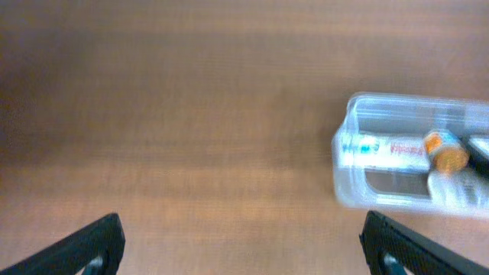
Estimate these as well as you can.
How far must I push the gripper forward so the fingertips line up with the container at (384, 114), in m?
0.245 m.

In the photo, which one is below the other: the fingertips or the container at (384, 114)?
The fingertips.

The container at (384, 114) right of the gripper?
yes

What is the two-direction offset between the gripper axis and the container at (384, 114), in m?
Right by 0.191 m, down by 0.047 m.

